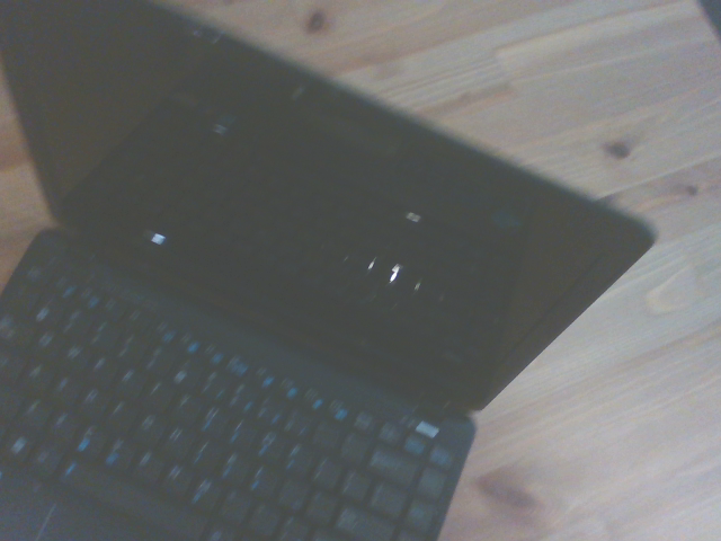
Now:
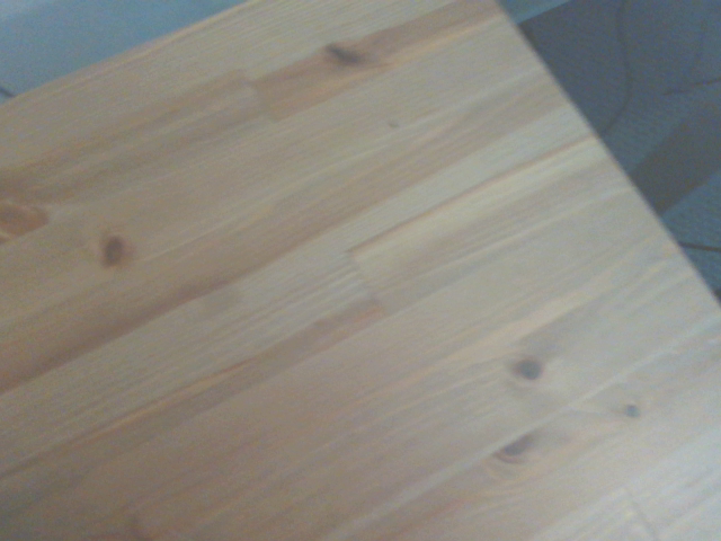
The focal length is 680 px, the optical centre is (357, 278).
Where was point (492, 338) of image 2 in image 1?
[594, 125]
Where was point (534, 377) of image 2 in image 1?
[623, 156]
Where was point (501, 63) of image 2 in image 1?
out of view
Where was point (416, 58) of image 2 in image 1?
out of view
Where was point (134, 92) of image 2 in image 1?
out of view
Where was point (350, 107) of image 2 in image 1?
out of view
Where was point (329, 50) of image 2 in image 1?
out of view
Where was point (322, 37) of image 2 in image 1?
out of view
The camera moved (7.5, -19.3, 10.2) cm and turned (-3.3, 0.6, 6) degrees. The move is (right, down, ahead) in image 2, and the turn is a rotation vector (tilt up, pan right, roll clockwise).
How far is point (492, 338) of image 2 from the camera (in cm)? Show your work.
In image 1: (594, 125)
Lens distortion: small
Without the rotation = (594, 125) rotated by (3.3, -0.6, -6) degrees = (570, 60)
Parallax in y = 60 - 338 = -278 px
Pixels from centre = 60 - 278 = -218 px
Depth = (focal length * move down - pixels from centre * move ahead) / parallax = (680 * (-19.3) - (-218) * 10.2) / (-278) = (-13124 - (-2223.6)) / (-278) = -10900.4 / (-278) = 39.2 cm
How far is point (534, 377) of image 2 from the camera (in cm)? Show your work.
In image 1: (623, 156)
Lens distortion: small
Without the rotation = (623, 156) rotated by (3.3, -0.6, -6) degrees = (602, 89)
Parallax in y = 89 - 377 = -288 px
Pixels from centre = 89 - 278 = -189 px
Depth = (focal length * move down - pixels from centre * move ahead) / parallax = (680 * (-19.3) - (-189) * 10.2) / (-288) = (-13124 - (-1927.8)) / (-288) = -11196.2 / (-288) = 38.9 cm
